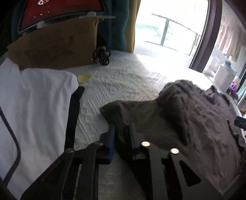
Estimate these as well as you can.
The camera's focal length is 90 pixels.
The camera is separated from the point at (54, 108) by 9.8 centimeters.
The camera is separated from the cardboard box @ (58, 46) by 15.6 centimeters.
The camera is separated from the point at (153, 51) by 152.8 centimeters.
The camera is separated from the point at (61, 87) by 11.8 centimeters.
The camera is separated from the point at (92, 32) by 16.8 centimeters.
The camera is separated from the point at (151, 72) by 25.1 centimeters.
